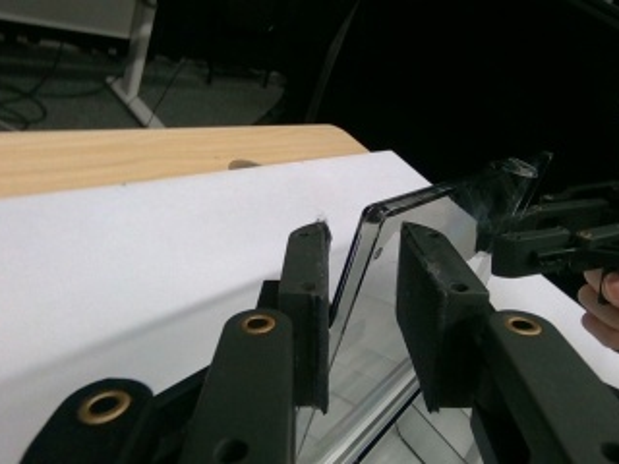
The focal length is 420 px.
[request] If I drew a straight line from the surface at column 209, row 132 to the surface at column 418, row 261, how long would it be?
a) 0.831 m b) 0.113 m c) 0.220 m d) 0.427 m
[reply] d
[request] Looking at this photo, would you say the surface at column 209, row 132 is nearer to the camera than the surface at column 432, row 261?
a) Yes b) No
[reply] b
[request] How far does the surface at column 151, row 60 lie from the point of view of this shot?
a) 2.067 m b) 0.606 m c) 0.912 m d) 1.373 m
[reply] a
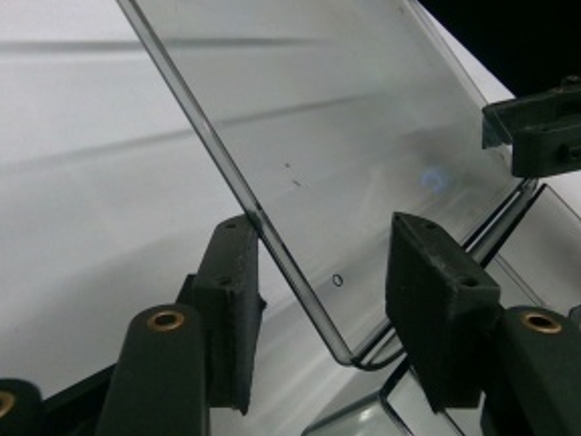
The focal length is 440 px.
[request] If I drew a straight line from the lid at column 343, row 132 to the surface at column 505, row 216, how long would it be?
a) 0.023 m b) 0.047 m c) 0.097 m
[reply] c
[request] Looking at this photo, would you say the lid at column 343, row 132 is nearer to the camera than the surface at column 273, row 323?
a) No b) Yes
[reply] a
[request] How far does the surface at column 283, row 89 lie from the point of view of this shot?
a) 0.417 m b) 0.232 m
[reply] b
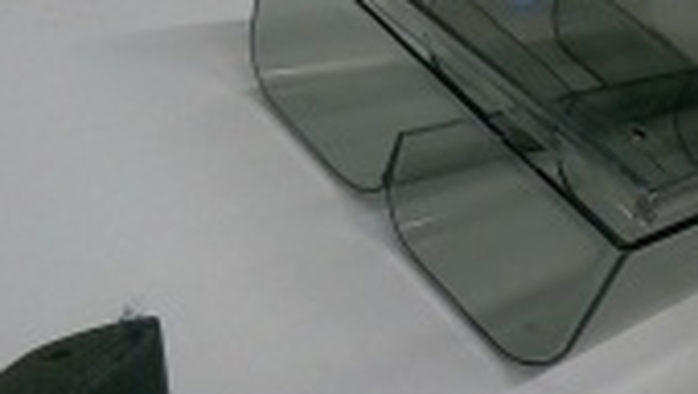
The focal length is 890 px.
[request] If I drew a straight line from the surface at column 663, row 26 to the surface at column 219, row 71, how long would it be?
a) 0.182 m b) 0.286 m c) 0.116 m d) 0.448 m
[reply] a
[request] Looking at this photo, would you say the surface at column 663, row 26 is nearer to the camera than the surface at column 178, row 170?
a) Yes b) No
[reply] b
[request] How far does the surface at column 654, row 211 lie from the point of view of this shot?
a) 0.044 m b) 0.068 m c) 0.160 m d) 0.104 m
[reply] c
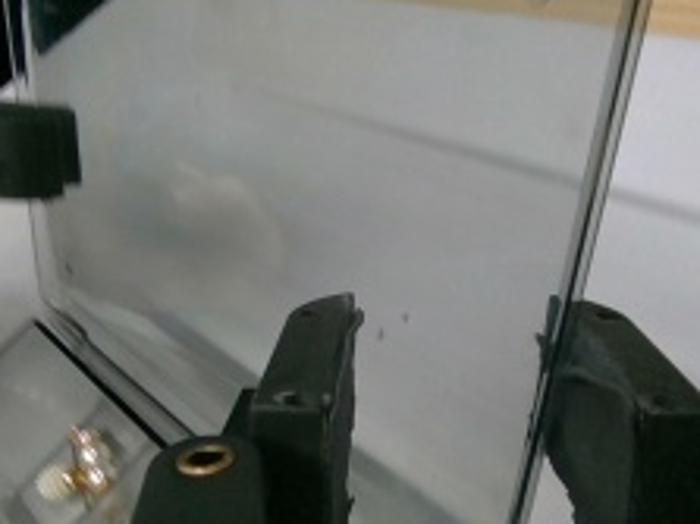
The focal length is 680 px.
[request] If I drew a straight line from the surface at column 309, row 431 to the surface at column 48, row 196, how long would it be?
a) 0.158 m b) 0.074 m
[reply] a
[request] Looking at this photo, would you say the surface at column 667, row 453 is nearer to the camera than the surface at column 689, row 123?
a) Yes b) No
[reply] a
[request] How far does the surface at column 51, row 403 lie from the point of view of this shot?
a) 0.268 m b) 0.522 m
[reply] a
